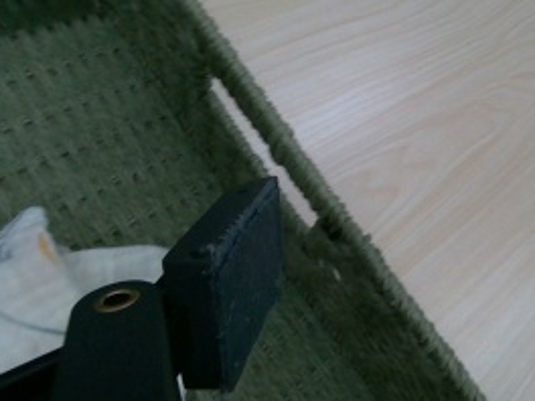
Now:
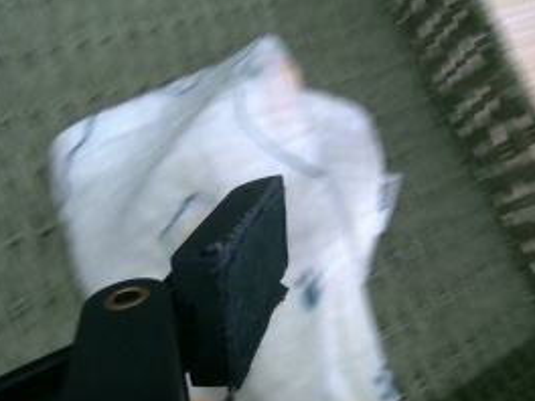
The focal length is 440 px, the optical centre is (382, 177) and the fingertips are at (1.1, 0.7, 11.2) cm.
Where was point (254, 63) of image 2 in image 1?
[8, 245]
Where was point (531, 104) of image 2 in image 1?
[299, 226]
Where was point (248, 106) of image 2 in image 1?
[2, 290]
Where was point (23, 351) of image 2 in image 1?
out of view
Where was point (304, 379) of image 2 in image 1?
out of view
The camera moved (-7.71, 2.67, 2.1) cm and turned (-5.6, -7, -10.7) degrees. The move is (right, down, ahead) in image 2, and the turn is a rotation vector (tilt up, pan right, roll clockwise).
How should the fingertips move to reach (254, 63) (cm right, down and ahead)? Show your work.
Match in image 1: (8, 245)
Lens distortion: small
With the camera's turn undone = (8, 245) rotated by (5.6, 7, 10.7) degrees = (91, 138)
Parallax in x = 91 - 254 = -163 px
Pixels from centre = 91 - 382 = -291 px
Depth = (focal length × move right - pixels from centre × move ahead) / parallax = (440 × (-7.71) - (-291) × 2.1) / (-163) = (-3392.4 - (-611.1)) / (-163) = -2781.3 / (-163) = 17.1 cm
Right of the camera = (x - centre x) × depth / focal length = (254 - 382) × 17.1 / 440 = -5.0 cm
Down from the camera = (y - centre y) × depth / focal length = (63 - 177) × 17.1 / 440 = -4.4 cm
Offset = (right, down, depth) - fingertips = (-5.0, -4.4, 17.1) - (1.1, 0.7, 11.2) = (-6.1, -5.1, 5.9) cm
Between the fingers? no
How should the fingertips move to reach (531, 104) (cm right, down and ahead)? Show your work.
Match in image 1: (299, 226)
Lens distortion: small
With the camera's turn undone = (299, 226) rotated by (5.6, 7, 10.7) degrees = (350, 172)
Parallax in x = 350 - 531 = -181 px
Pixels from centre = 350 - 382 = -32 px
Depth = (focal length × move right - pixels from centre × move ahead) / parallax = (440 × (-7.71) - (-32) × 2.1) / (-181) = (-3392.4 - (-67.2)) / (-181) = -3325.2 / (-181) = 18.4 cm
Right of the camera = (x - centre x) × depth / focal length = (531 - 382) × 18.4 / 440 = 6.2 cm
Down from the camera = (y - centre y) × depth / focal length = (104 - 177) × 18.4 / 440 = -3.1 cm
Offset = (right, down, depth) - fingertips = (6.2, -3.1, 18.4) - (1.1, 0.7, 11.2) = (5.1, -3.8, 7.2) cm
Between the fingers? no
